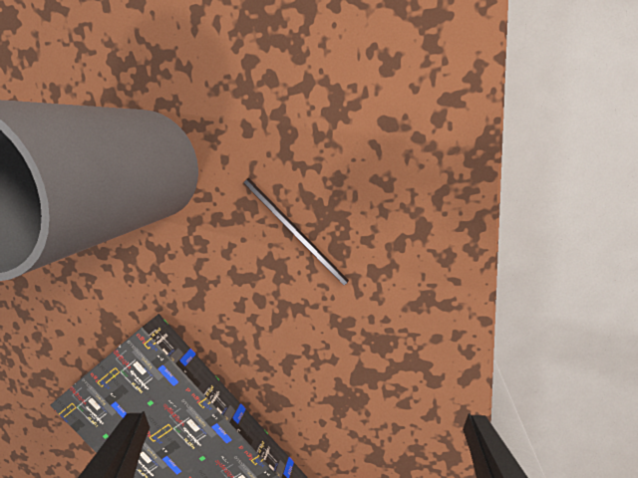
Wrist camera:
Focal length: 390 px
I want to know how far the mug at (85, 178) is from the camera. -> 14.7 centimetres, roughly.
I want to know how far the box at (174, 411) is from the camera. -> 26.0 centimetres, roughly.
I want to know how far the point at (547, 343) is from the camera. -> 117.7 centimetres, roughly.
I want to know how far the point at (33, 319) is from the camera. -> 28.9 centimetres, roughly.
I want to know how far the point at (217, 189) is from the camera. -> 23.4 centimetres, roughly.
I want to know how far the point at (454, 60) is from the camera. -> 19.2 centimetres, roughly.
